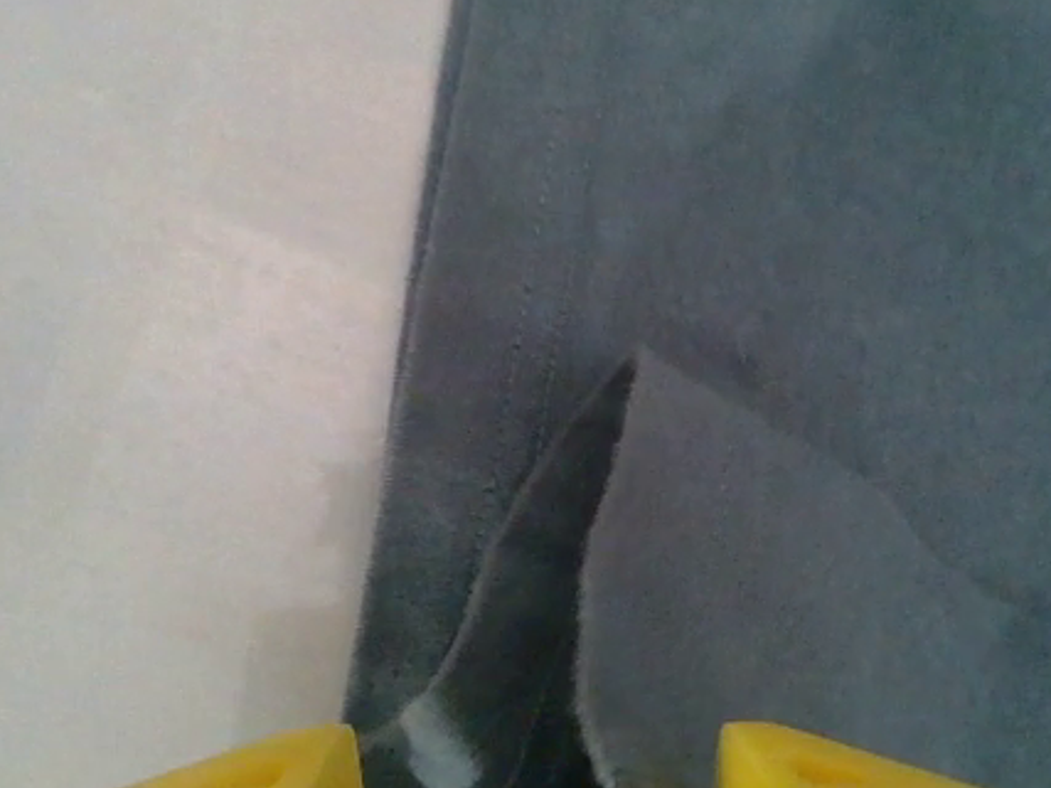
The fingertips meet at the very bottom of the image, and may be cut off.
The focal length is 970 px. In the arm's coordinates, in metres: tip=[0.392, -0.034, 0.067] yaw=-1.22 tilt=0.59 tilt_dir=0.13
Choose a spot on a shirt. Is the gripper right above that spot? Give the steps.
Shirt: pixel (916, 190)
Spot straight below the gripper: (497, 702)
Gap right in the picture ≈ 0.069 m
Gap up in the picture ≈ 0.076 m
Picture right, in the arm's axes = (cos(yaw), sin(yaw)) = (cos(-1.22), sin(-1.22)) = (0.344, -0.939)
Picture up, in the arm's axes = (-sin(yaw), cos(yaw)) = (0.939, 0.344)
Move = gap right × picture right + gap up × picture up = 0.069 × (0.344, -0.939) + 0.076 × (0.939, 0.344) = (0.095, -0.039) m
New position = tip + move = (0.392, -0.034) + (0.095, -0.039) = (0.487, -0.073) m
Distance to move = √(0.095² + (-0.039)²) = 0.103 m
Lined up (within 0.02 m)? 0.103 ≥ 0.02, so no
